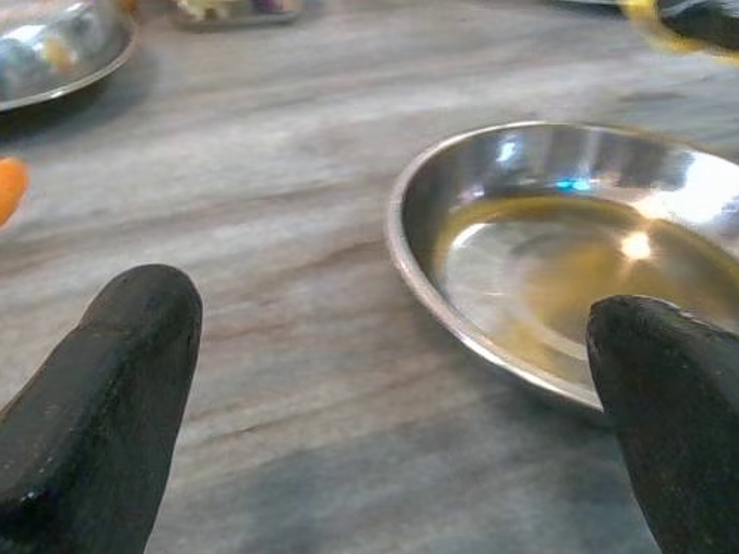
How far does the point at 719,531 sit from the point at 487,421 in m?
0.098 m

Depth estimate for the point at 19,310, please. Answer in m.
0.188 m

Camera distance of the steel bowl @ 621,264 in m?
0.218 m

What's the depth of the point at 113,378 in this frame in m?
0.067 m

